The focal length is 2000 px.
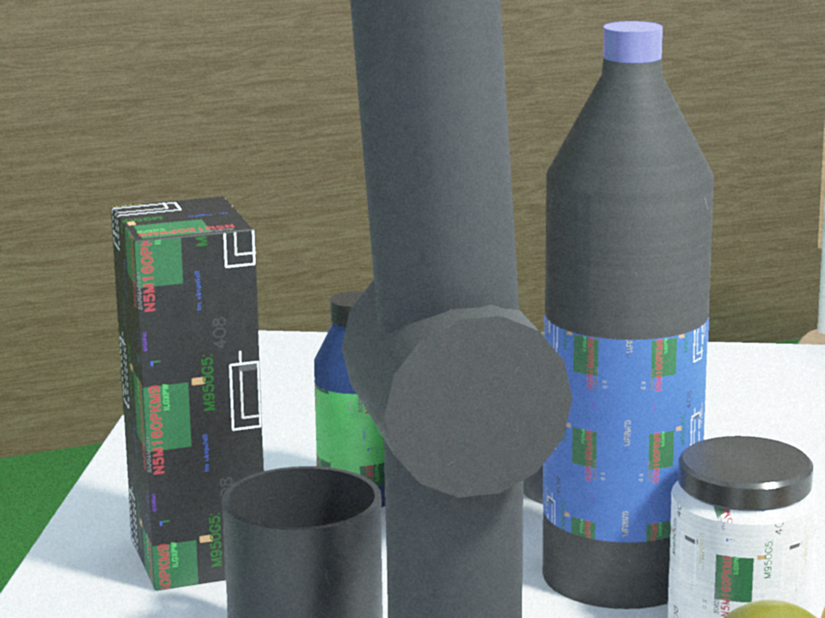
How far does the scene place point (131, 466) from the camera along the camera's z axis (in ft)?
3.750

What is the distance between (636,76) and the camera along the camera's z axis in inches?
40.20

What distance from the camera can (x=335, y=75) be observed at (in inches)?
143.49

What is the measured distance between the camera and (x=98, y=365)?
3640 millimetres

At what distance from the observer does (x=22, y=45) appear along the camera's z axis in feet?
11.223

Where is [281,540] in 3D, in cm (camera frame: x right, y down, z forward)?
(-6.3, 11.2, 96.1)

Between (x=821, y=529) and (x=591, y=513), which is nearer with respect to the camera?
(x=591, y=513)

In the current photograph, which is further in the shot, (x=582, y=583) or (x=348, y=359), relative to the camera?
(x=582, y=583)

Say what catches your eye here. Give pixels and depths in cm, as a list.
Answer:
- box (186, 378): 107.9 cm
- bottle (625, 326): 103.4 cm

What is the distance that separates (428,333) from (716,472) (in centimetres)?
25.9

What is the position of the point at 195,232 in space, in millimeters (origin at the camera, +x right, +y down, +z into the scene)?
(-115, -41, 1062)

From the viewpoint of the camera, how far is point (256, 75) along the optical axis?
3589 millimetres

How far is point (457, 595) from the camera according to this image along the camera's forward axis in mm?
865

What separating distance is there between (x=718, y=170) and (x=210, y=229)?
3.032 meters

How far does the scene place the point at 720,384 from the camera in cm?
141.4

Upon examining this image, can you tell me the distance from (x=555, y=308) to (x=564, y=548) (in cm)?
13.6

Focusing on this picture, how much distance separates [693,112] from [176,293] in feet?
9.781

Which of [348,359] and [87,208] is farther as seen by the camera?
[87,208]
